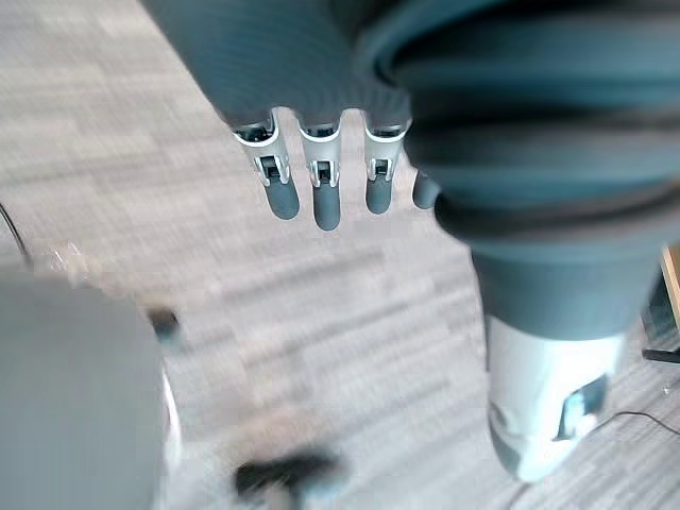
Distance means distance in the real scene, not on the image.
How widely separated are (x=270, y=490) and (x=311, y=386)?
173 millimetres

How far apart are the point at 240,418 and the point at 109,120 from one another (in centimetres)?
51.5

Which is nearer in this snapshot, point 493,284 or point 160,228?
point 493,284

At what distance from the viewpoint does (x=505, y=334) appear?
64 mm

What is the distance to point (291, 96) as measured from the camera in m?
0.082

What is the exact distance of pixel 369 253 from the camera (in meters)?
0.636

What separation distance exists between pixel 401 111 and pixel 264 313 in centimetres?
50.2

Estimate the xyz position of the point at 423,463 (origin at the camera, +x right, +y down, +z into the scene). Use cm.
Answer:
(14.9, 40.6, 65.4)

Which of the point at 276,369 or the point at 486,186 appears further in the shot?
the point at 276,369

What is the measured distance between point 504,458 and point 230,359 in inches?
20.09

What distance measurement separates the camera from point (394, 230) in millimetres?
664

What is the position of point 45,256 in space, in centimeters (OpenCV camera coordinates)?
(-42.7, -1.2, 44.3)

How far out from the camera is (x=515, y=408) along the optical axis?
0.218 feet

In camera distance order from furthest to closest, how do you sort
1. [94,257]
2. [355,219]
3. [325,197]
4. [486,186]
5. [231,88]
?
[355,219] → [94,257] → [325,197] → [231,88] → [486,186]

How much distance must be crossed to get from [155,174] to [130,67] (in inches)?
7.19

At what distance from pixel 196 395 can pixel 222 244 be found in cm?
24.1

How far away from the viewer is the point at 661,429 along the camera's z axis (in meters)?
0.935

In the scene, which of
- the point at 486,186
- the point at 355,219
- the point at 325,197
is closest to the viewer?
the point at 486,186

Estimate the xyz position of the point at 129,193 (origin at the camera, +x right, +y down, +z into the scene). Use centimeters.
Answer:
(-34.2, -11.0, 49.3)

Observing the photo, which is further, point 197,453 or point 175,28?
point 197,453

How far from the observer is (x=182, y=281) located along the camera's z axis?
0.503m

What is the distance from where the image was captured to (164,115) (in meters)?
0.525

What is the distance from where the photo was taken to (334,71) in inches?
2.77
